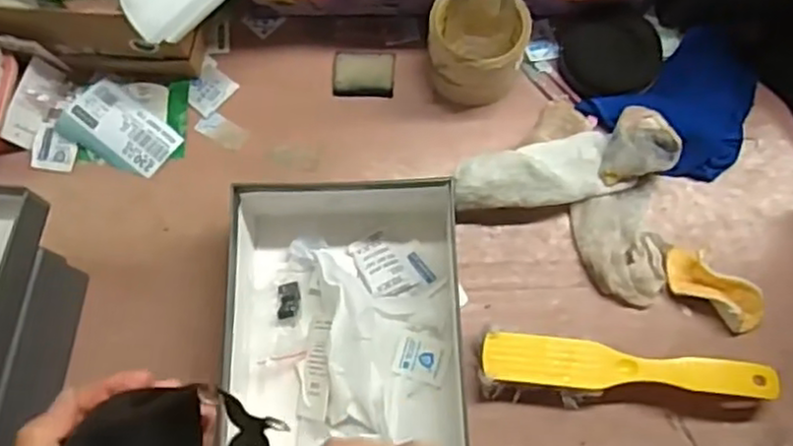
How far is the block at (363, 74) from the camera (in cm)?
68.5
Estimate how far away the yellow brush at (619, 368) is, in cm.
55.9
